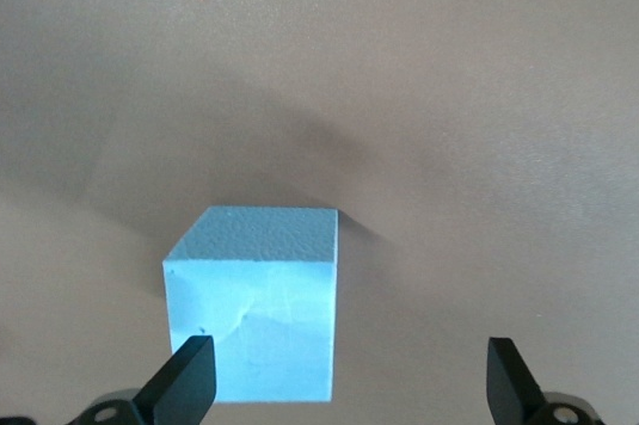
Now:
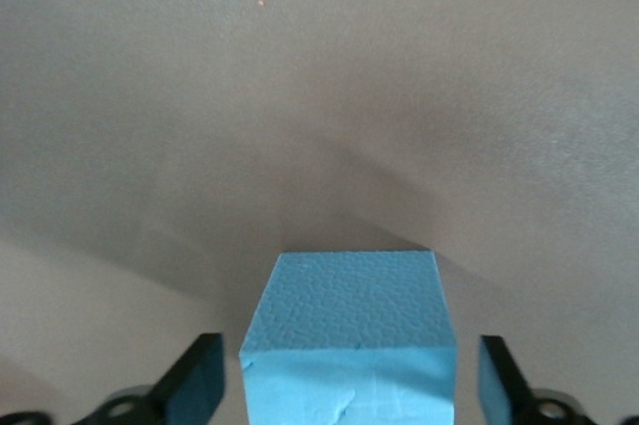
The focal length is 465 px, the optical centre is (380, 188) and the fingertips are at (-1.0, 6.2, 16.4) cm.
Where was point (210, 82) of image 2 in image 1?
[157, 59]
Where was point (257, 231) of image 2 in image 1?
[191, 185]
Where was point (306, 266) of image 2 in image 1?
[229, 214]
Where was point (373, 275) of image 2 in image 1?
[282, 221]
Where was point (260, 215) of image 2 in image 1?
[194, 172]
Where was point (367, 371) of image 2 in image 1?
[264, 281]
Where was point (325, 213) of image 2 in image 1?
[249, 173]
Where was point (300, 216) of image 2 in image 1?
[228, 175]
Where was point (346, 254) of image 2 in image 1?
[265, 208]
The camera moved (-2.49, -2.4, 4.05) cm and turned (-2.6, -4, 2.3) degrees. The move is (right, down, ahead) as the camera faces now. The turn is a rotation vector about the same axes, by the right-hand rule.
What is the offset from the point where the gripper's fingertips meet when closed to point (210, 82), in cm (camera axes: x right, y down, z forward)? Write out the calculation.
In image 1: (157, 59)
Lens distortion: small
With the camera's turn undone = (157, 59) rotated by (2.6, 4, -2.3) degrees = (188, 49)
Parallax in y = 49 - 82 = -33 px
Pixels from centre = 49 - 188 = -139 px
Depth = (focal length * move down - pixels from centre * move ahead) / parallax = (465 * (-2.4) - (-139) * 4.05) / (-33) = (-1116 - (-562.95)) / (-33) = -553.05 / (-33) = 16.8 cm
Right of the camera = (x - centre x) * depth / focal length = (210 - 380) * 16.8 / 465 = -6.1 cm
Down from the camera = (y - centre y) * depth / focal length = (82 - 188) * 16.8 / 465 = -3.8 cm
From the fingertips = (right, down, depth) - fingertips = (-6.1, -3.8, 16.8) - (-1.0, 6.2, 16.4) = (-5.1, -10.0, 0.4) cm
Between the fingers? no
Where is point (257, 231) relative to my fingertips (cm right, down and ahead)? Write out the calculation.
In image 1: (191, 185)
Lens distortion: small
With the camera's turn undone = (191, 185) rotated by (2.6, 4, -2.3) degrees = (227, 171)
Parallax in y = 171 - 231 = -60 px
Pixels from centre = 171 - 188 = -17 px
Depth = (focal length * move down - pixels from centre * move ahead) / parallax = (465 * (-2.4) - (-17) * 4.05) / (-60) = (-1116 - (-68.85)) / (-60) = -1047.15 / (-60) = 17.5 cm
Right of the camera = (x - centre x) * depth / focal length = (257 - 380) * 17.5 / 465 = -4.6 cm
Down from the camera = (y - centre y) * depth / focal length = (231 - 188) * 17.5 / 465 = 1.6 cm
From the fingertips = (right, down, depth) - fingertips = (-4.6, 1.6, 17.5) - (-1.0, 6.2, 16.4) = (-3.6, -4.6, 1.1) cm
Between the fingers? no
